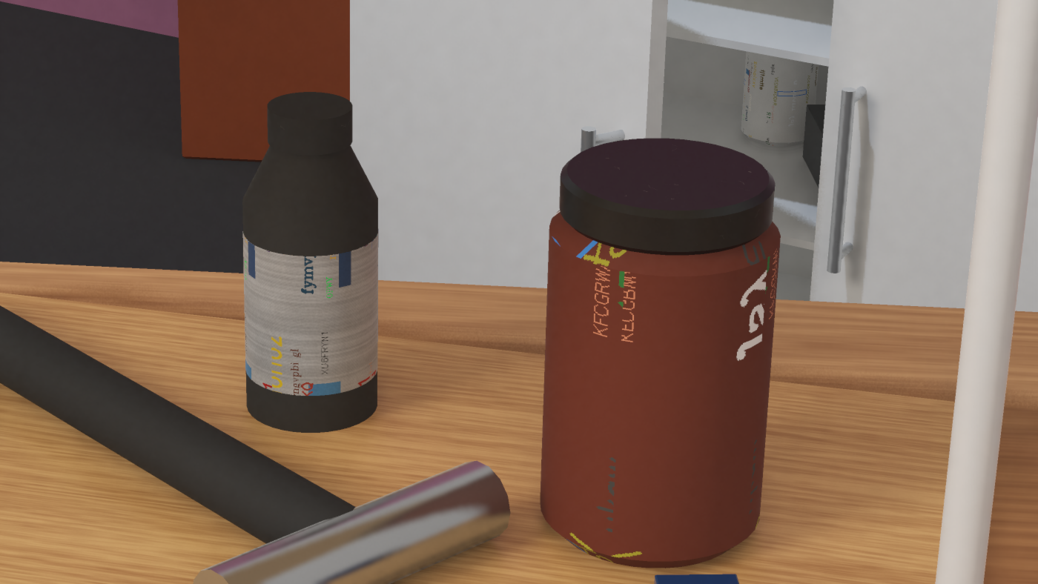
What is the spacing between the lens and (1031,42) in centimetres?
56.3

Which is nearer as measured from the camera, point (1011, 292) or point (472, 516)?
point (1011, 292)

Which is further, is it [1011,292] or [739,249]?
[739,249]

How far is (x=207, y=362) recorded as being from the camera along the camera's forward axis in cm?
95.2

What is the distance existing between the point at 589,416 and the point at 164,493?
15.9 cm

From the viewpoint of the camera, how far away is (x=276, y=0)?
2.96m

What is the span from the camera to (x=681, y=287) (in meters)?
0.77

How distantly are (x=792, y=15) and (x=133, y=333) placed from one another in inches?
46.00

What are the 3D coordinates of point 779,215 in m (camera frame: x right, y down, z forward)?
(0.217, -0.064, 2.069)

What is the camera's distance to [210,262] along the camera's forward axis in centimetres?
275.9

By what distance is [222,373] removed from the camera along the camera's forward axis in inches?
37.14

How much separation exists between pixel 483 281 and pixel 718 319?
1264 millimetres

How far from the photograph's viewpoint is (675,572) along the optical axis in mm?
815

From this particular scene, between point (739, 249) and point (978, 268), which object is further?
point (739, 249)

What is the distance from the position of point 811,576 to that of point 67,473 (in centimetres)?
26.0

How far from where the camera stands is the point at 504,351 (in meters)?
0.97

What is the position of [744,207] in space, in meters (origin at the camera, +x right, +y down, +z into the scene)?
(0.070, -0.026, 0.772)
